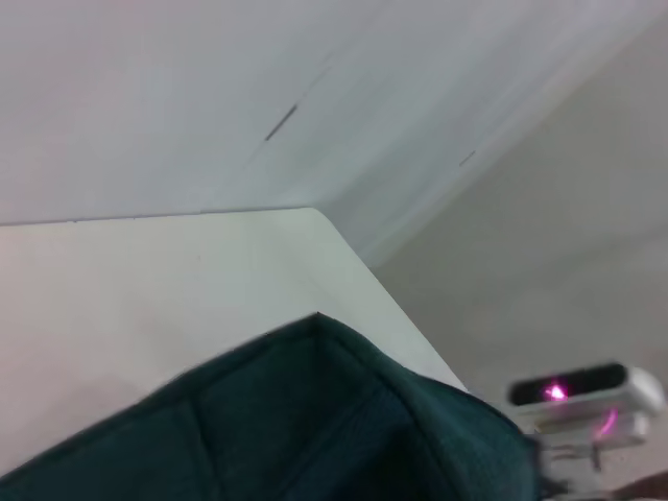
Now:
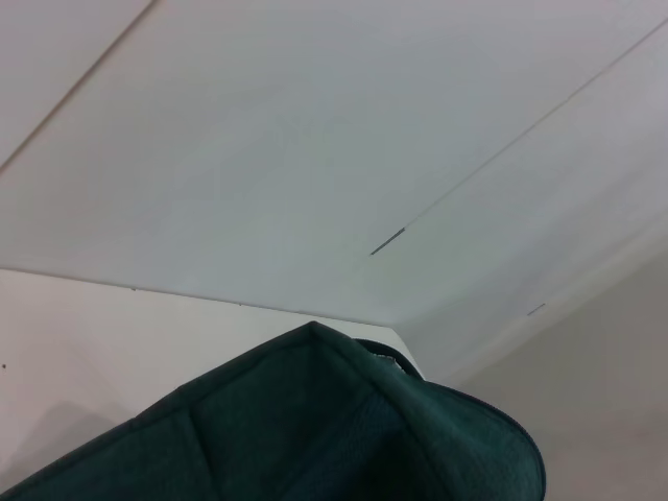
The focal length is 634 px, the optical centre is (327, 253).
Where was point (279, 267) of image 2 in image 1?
[159, 172]
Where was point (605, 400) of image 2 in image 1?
[541, 235]
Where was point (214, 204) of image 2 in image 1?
[46, 119]
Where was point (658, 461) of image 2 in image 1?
[594, 284]
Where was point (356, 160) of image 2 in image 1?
[211, 40]
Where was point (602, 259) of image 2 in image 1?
[525, 98]
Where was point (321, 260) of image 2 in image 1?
[209, 156]
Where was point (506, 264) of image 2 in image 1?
[423, 122]
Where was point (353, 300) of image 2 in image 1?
[260, 188]
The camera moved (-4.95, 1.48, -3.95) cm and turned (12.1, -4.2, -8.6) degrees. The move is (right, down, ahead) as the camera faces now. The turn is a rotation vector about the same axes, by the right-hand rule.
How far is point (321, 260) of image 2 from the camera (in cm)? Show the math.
Match in image 1: (209, 156)
Lens distortion: small
With the camera's turn undone = (209, 156) rotated by (-12.1, 4.2, 8.6) degrees = (263, 278)
Shift in x = 263 - 321 = -58 px
Pixels from centre = 263 - 327 = -64 px
Depth = (focal length * move right - pixels from centre * move ahead) / shift = (634 * (-4.95) - (-64) * (-3.95)) / (-58) = (-3138.3 - 252.8) / (-58) = -3391.1 / (-58) = 58.5 cm
